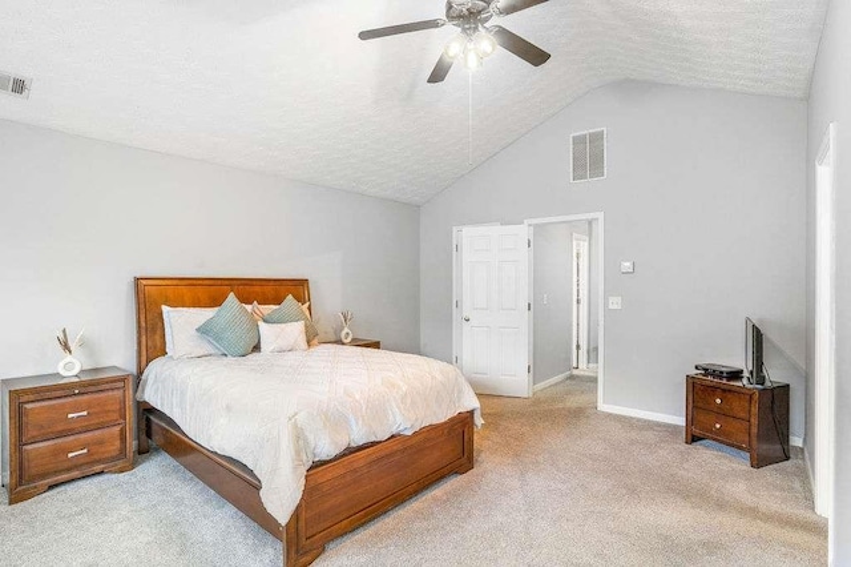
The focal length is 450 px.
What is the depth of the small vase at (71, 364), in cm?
318.2
